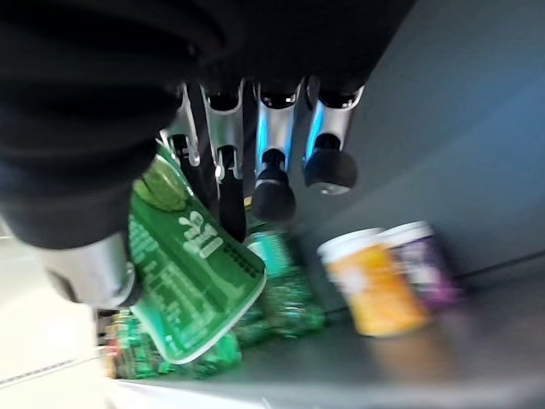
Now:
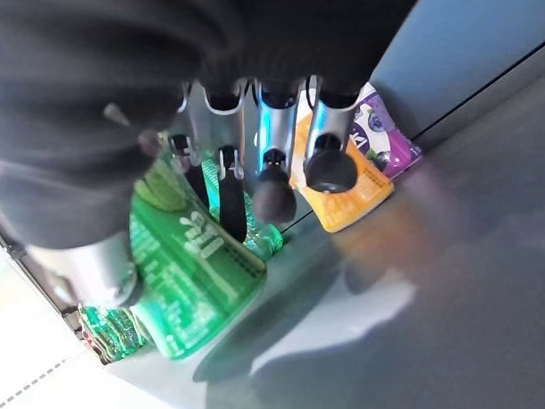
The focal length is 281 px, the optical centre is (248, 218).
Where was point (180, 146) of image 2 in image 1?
on the gripper
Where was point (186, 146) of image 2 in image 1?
on the gripper
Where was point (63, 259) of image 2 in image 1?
on the gripper
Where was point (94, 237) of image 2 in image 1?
on the gripper
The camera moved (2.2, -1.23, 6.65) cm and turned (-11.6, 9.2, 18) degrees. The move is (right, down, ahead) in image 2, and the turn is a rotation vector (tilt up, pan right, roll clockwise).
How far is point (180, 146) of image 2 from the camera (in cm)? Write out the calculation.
Match in image 1: it moves with the camera, so can't triangulate
Depth by eye ≈ 15.1 cm
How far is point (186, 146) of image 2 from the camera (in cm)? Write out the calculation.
Match in image 1: it moves with the camera, so can't triangulate
Depth by eye ≈ 15.5 cm
